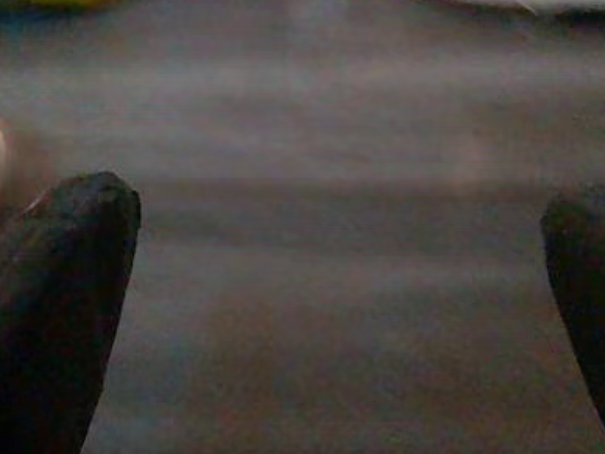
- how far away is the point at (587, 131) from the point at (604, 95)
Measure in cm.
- 3.8 cm
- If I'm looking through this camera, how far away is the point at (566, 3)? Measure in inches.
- 13.8 in
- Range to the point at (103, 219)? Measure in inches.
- 3.3 in
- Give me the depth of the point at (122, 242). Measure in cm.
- 9.3 cm
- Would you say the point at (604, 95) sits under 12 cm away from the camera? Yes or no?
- no
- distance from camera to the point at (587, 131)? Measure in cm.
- 26.0 cm
